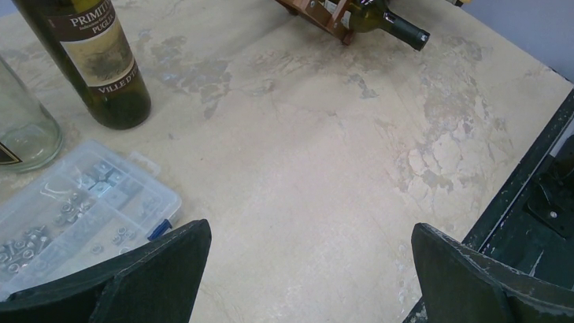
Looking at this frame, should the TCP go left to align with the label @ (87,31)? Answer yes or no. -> yes
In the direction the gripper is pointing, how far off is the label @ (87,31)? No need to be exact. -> Around 0.23 m forward.
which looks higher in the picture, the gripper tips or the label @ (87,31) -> In the picture, the label @ (87,31) appears higher than the gripper tips.
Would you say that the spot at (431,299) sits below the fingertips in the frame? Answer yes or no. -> Yes.
